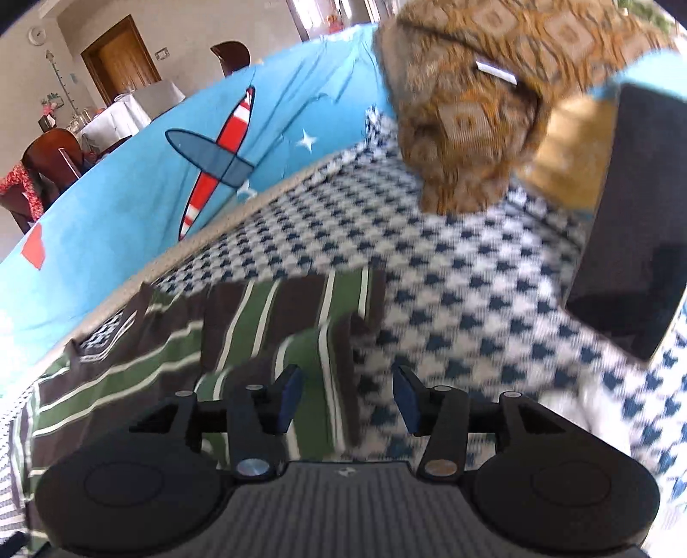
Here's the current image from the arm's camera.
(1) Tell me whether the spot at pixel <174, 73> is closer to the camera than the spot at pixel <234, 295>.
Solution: No.
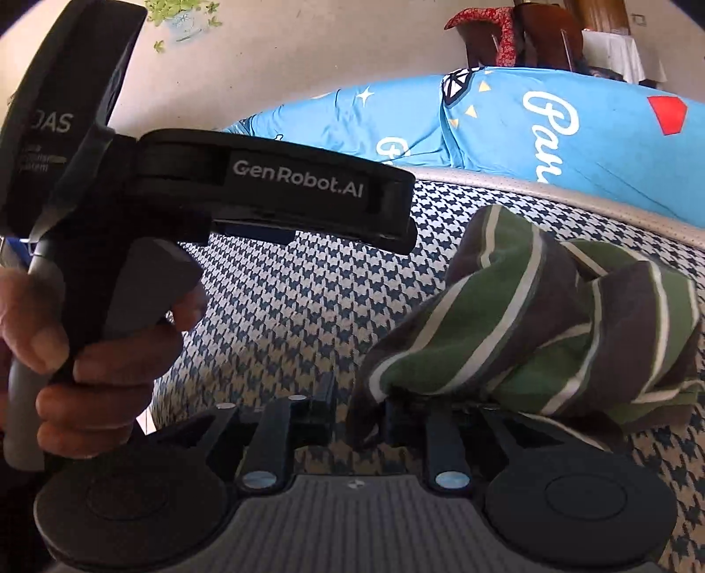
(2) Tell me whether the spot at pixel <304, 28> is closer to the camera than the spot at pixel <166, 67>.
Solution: No.
